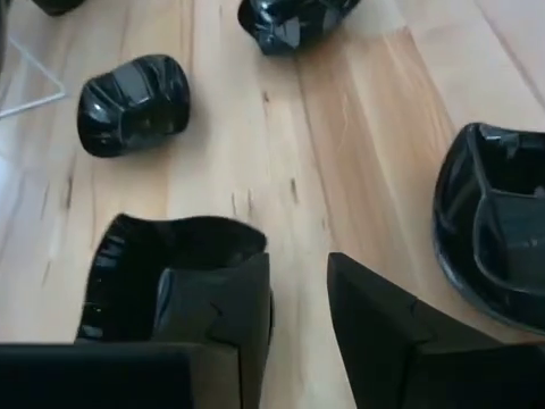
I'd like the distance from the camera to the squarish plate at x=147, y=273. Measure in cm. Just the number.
17.8
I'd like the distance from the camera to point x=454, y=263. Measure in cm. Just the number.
14.9
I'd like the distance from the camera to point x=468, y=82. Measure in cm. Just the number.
21.1
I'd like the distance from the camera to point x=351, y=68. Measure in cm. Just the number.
23.9
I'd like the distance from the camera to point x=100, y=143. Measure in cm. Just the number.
24.2
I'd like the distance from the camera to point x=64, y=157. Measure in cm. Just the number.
27.5
